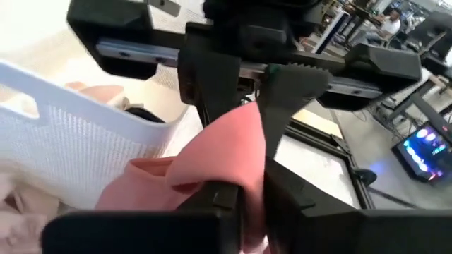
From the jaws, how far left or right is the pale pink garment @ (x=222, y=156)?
1.2 centimeters left
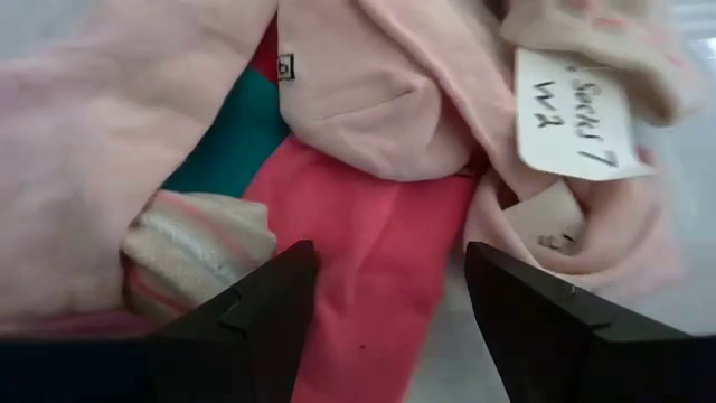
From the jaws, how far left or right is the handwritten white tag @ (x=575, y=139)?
5.3 centimeters right
